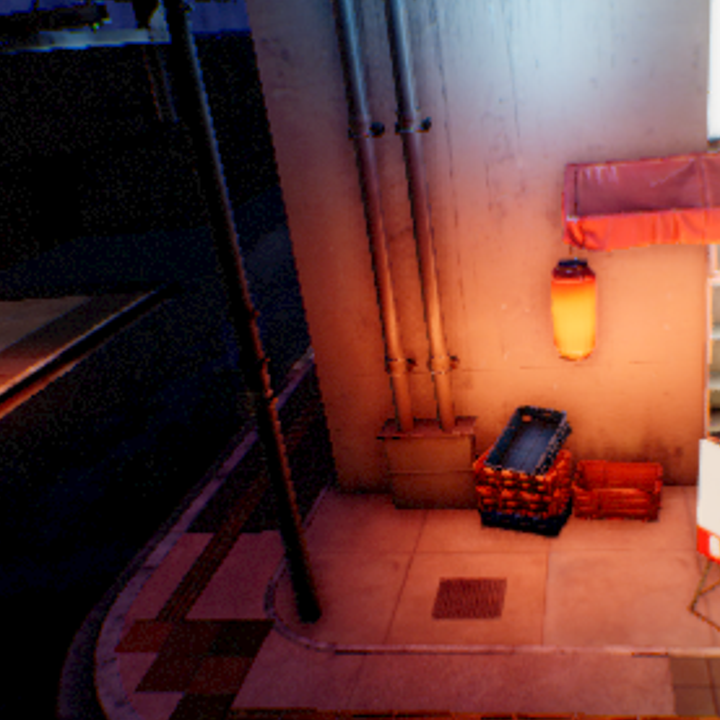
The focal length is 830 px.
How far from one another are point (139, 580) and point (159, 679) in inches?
71.5

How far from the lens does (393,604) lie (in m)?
8.21

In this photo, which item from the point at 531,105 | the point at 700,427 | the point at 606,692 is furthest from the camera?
the point at 700,427

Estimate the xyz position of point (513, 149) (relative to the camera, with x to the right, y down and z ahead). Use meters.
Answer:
(1.60, -2.10, 8.46)

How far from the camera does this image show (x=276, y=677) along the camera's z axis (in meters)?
7.52

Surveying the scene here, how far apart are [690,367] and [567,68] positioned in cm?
338

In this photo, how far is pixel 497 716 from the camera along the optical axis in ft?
21.5

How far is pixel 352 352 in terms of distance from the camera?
32.0 ft

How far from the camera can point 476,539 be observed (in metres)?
9.03

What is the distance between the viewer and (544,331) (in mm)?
9061

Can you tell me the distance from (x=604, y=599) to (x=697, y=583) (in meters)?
0.90

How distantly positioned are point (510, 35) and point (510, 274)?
2.33 meters

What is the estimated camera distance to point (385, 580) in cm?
860

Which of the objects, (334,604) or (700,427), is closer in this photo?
(334,604)

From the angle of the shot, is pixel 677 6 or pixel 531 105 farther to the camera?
pixel 531 105

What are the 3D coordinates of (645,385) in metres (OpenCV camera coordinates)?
(3.23, 0.31, 8.99)

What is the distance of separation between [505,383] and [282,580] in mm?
3300

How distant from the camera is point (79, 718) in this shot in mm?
7791

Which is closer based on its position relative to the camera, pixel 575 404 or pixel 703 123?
pixel 703 123

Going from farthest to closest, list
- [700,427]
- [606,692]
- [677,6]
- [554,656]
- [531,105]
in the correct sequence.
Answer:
[700,427] → [531,105] → [677,6] → [554,656] → [606,692]

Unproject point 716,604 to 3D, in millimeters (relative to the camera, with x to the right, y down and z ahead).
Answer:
(3366, 2308, 7306)

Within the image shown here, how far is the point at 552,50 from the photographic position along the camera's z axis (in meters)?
8.04

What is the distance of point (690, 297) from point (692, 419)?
144cm
